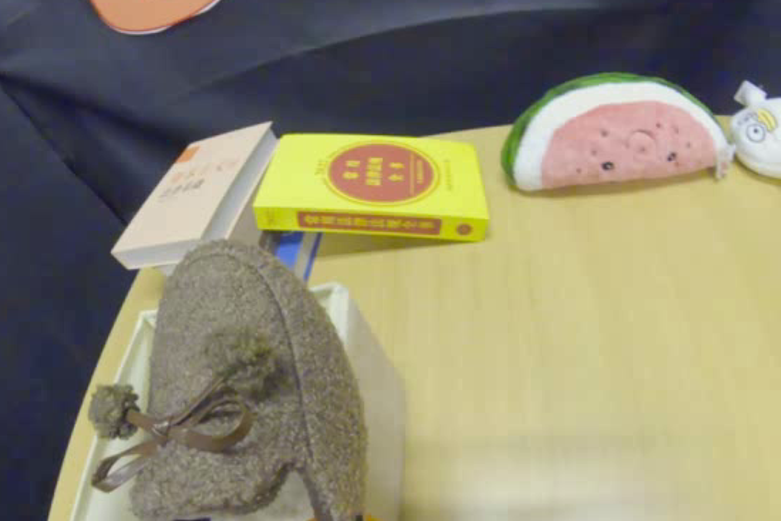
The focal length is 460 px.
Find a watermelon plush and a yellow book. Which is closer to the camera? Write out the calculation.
Watermelon plush: pixel (616, 127), depth ≈ 42.7 cm
Yellow book: pixel (352, 184), depth ≈ 50.5 cm
Comparison: 42.7 < 50.5
Closer: watermelon plush
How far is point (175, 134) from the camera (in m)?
0.81
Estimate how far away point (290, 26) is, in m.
0.62
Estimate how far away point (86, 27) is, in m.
0.59
